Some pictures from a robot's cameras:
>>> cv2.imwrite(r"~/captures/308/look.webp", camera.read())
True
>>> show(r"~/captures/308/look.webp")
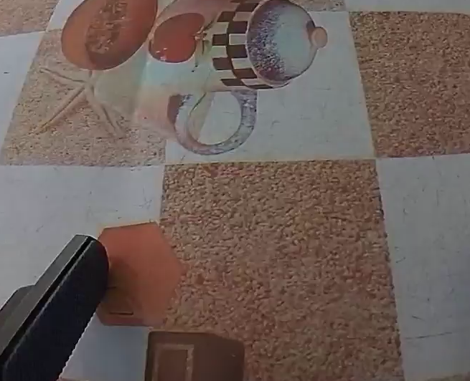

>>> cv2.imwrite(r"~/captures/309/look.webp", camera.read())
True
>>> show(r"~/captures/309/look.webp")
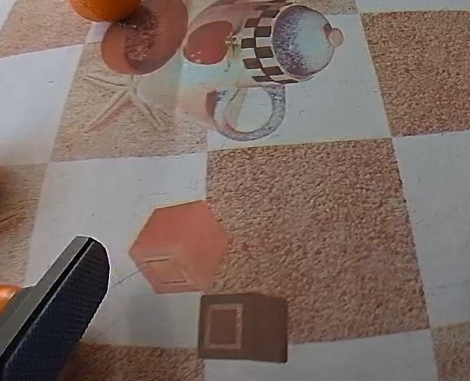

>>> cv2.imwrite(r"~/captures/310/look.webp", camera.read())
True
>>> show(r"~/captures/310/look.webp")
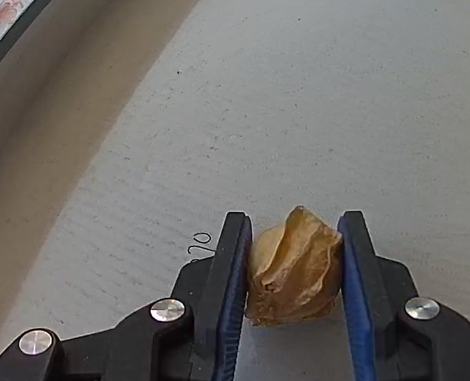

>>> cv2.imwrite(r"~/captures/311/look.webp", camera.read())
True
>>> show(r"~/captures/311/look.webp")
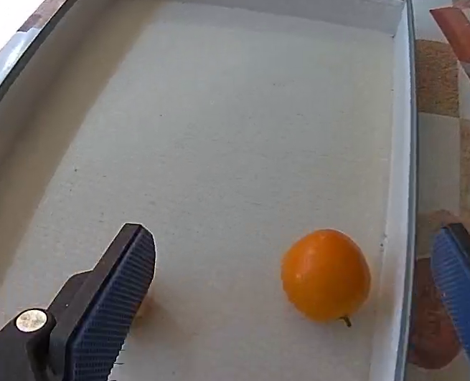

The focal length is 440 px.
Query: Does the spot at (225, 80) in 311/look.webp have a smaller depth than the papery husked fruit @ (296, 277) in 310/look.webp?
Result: No.
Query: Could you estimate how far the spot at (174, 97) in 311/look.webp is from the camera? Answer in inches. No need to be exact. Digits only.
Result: 10
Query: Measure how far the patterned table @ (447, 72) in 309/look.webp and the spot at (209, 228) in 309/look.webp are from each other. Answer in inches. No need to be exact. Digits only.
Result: 4
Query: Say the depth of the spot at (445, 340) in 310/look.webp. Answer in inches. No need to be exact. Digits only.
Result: 3
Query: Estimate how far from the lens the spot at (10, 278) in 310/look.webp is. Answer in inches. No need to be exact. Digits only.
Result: 5
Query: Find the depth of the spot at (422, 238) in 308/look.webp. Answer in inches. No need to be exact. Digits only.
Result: 4
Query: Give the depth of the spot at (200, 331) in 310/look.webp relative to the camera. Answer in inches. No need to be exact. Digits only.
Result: 3
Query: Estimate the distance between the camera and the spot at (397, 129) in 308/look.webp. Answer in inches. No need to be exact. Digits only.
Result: 5
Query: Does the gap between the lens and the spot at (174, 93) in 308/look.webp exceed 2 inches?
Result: Yes.
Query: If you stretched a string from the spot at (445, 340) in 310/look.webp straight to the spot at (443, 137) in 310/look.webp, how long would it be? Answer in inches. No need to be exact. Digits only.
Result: 4
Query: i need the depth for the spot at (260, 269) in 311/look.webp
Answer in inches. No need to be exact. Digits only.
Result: 7
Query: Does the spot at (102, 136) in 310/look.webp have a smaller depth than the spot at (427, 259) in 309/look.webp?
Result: No.
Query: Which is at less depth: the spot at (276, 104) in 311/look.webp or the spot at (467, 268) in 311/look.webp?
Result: spot at (467, 268) in 311/look.webp
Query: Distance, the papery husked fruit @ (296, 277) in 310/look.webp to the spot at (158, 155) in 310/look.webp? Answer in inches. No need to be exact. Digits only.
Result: 3
